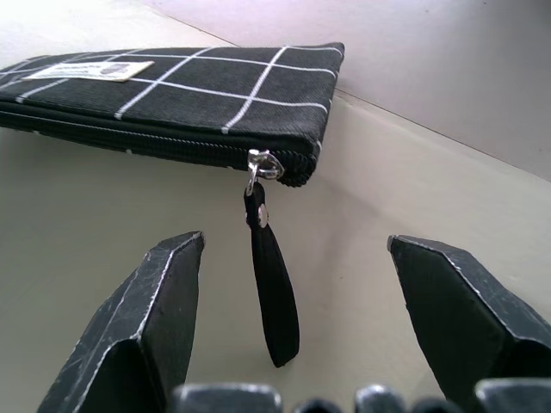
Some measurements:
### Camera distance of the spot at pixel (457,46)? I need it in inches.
8.4 in

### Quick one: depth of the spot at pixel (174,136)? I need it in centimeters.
11.7 cm

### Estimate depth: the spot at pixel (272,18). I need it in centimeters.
25.1 cm

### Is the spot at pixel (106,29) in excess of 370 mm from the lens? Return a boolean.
false

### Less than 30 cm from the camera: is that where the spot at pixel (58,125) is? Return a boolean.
true

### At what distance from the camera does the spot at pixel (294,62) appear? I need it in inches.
6.6 in

